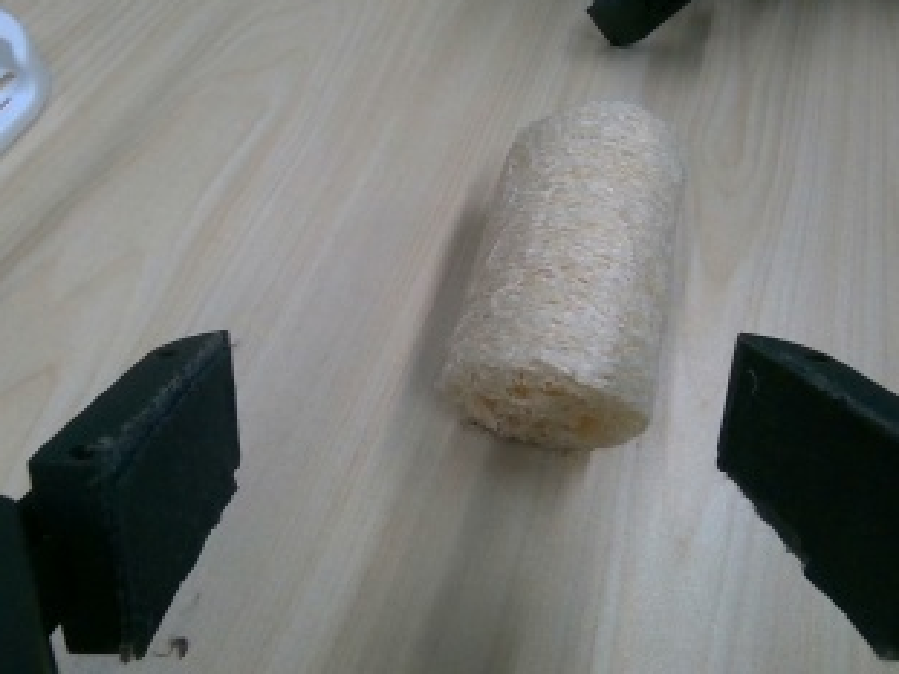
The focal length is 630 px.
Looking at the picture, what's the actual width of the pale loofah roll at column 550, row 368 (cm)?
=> 4.3
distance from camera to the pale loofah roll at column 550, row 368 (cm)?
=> 12.4
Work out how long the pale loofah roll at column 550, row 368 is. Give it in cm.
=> 8.7
